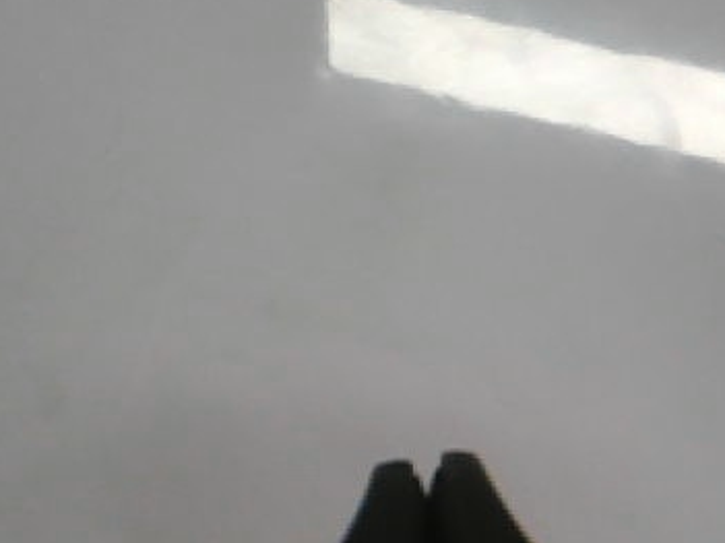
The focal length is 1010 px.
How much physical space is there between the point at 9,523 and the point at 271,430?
0.170 feet

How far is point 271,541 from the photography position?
0.200 metres

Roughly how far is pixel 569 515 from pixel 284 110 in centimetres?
10.4

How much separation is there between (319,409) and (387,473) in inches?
3.72

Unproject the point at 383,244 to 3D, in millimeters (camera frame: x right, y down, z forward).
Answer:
(4, -6, 214)

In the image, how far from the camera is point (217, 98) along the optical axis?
22.1 centimetres

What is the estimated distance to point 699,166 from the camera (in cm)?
21.6

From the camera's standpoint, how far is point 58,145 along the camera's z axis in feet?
0.709

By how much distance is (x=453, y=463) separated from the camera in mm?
113

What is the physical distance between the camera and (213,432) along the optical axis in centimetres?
20.4

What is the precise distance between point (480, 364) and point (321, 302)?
0.036m

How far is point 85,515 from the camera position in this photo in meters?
0.200

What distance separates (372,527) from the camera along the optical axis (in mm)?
97

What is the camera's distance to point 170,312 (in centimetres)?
21.0

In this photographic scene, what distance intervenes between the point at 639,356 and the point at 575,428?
0.067 ft

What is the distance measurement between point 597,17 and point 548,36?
0.041 feet

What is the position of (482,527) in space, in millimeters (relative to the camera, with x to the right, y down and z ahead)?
(11, 24, 95)

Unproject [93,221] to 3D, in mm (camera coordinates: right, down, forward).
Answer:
(-55, -10, 213)
